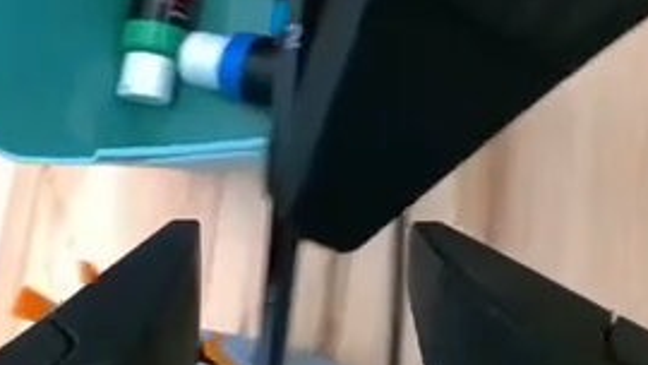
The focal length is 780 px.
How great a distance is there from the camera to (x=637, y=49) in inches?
12.92

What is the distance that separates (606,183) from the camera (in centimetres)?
32.5

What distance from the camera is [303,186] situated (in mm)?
96

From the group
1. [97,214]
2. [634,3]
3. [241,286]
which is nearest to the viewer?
[634,3]

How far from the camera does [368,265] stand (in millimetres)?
353

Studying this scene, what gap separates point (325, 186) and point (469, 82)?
0.070 feet

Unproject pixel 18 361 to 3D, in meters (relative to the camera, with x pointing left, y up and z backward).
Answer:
(0.027, -0.016, -0.066)

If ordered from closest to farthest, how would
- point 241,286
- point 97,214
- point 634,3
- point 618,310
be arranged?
point 634,3
point 618,310
point 241,286
point 97,214

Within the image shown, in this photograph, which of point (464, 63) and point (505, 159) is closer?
point (464, 63)

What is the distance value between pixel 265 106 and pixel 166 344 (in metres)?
0.296

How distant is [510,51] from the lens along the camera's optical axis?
0.085 meters

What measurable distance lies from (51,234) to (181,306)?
35.4 centimetres

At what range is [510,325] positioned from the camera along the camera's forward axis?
0.078 meters

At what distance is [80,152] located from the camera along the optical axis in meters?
0.331

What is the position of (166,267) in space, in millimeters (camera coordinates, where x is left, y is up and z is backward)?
(18, -10, -89)

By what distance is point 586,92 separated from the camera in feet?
1.092

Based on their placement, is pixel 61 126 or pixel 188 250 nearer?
pixel 188 250

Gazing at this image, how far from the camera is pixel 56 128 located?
0.334 metres

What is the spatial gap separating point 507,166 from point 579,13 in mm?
260

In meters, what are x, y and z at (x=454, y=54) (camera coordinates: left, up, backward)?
(-0.014, 0.014, -0.085)

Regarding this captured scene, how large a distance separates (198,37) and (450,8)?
0.301 metres

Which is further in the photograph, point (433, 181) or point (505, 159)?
point (505, 159)
